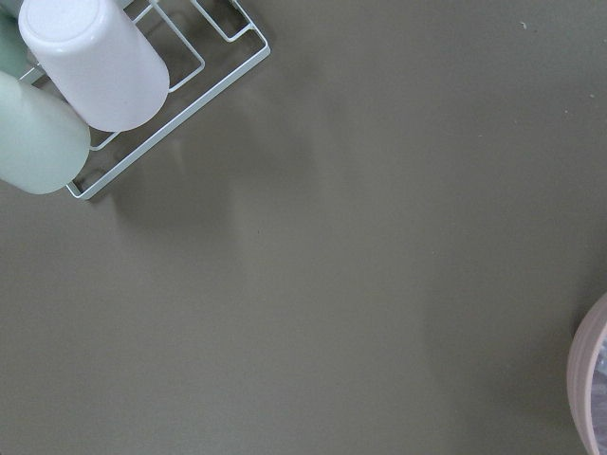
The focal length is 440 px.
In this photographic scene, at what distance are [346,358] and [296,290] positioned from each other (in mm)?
74

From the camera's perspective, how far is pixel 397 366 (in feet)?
1.247

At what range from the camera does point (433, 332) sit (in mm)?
379

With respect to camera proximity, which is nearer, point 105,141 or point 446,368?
point 446,368

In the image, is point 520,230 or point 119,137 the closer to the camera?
point 520,230

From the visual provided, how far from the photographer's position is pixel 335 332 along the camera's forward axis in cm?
38.7

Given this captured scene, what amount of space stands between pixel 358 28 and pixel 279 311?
0.265 meters

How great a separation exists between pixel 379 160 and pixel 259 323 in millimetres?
180

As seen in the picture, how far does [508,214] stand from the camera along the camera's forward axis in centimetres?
37.7

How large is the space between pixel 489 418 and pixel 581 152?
23.9 centimetres

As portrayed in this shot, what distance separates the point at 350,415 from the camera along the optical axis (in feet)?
1.253

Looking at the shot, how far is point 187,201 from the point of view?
407 millimetres

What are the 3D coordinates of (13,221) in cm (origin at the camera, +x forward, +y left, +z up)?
(42.4, 28.0, 0.8)

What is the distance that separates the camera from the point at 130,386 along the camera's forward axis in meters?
0.403

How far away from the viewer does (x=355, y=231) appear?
39.0 cm

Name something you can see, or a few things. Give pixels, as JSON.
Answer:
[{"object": "wire rack", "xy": [171, 123]}]

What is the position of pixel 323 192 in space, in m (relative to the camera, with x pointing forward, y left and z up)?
(0.395, -0.018, 0.033)
